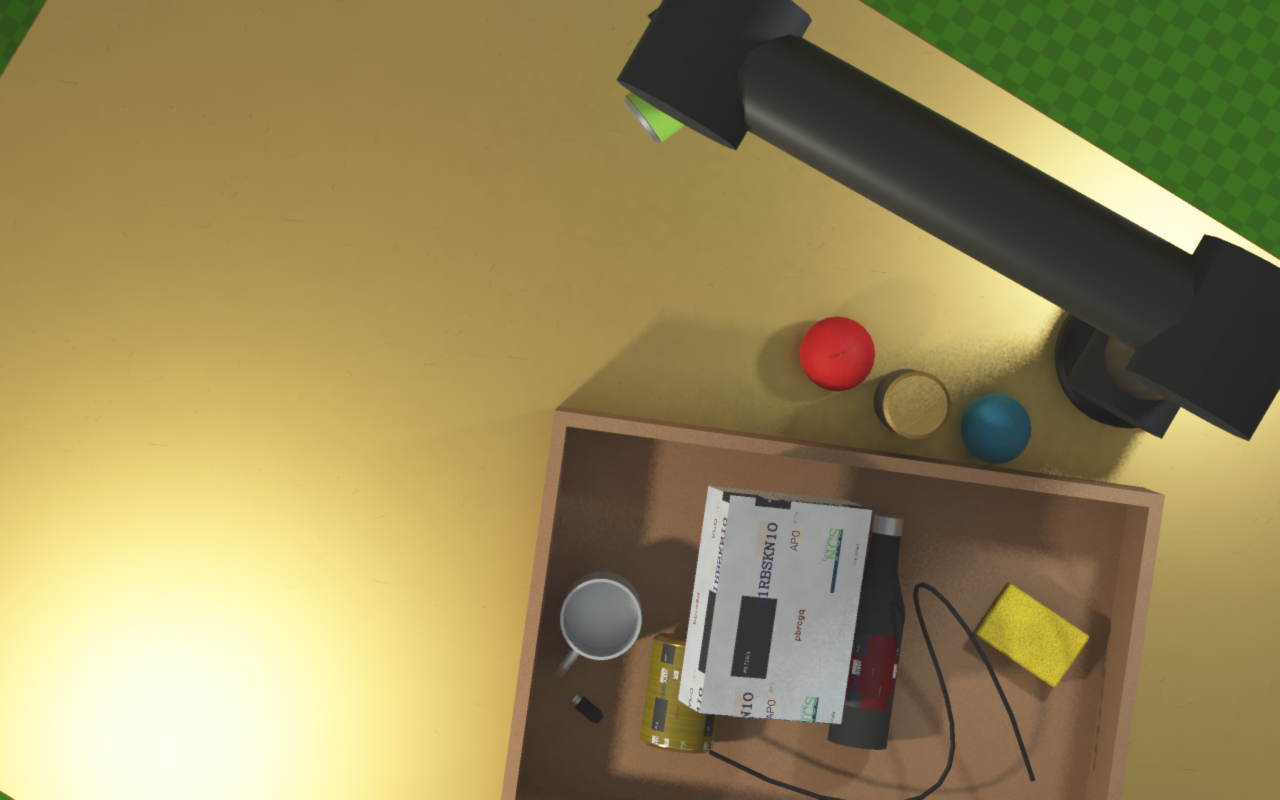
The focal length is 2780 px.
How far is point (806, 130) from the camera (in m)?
2.15
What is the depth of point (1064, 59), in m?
3.44
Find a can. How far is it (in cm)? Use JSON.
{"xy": [665, 707], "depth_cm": 275.7}
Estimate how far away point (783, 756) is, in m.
2.83
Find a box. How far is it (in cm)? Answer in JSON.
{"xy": [774, 605], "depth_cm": 265.5}
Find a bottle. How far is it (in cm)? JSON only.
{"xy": [874, 644], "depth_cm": 276.5}
